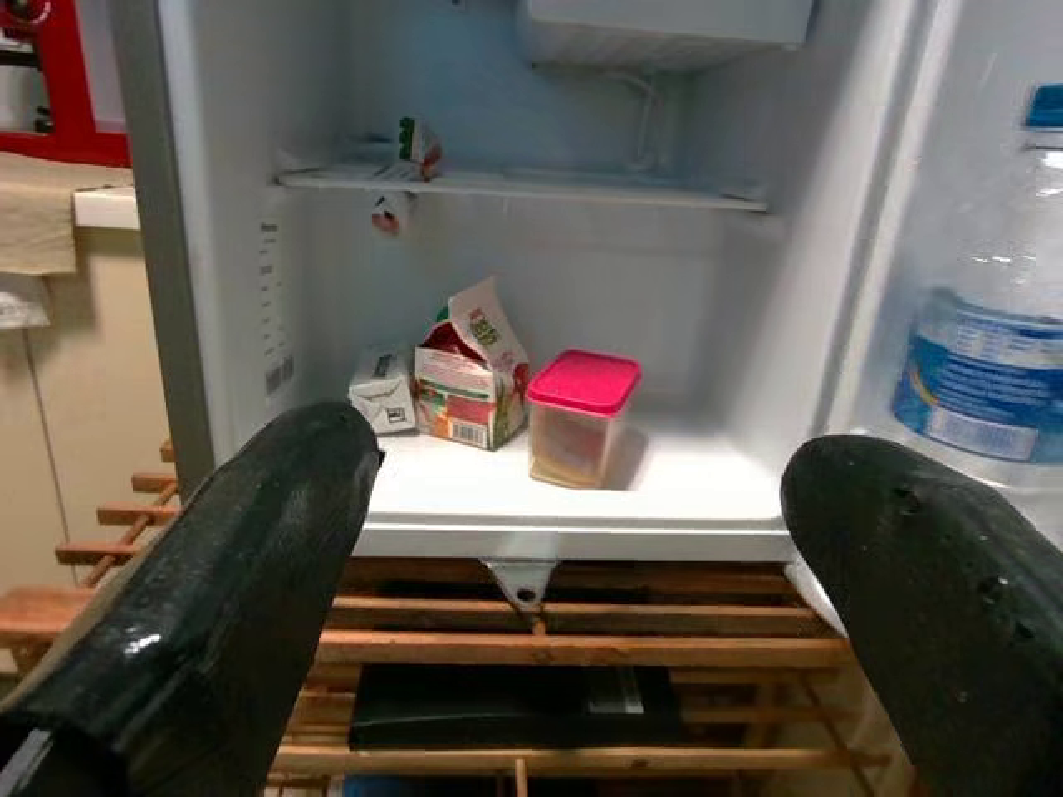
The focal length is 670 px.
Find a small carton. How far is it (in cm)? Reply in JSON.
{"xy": [469, 387], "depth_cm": 47.9}
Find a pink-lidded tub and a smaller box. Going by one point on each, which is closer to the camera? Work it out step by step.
Pink-lidded tub: pixel (580, 417), depth ≈ 43.7 cm
Smaller box: pixel (384, 391), depth ≈ 48.9 cm
Compare the depths: 43.7 < 48.9
Closer to the camera: pink-lidded tub
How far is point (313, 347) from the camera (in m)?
0.524
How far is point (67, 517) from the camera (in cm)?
89.6
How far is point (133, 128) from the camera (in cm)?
32.6
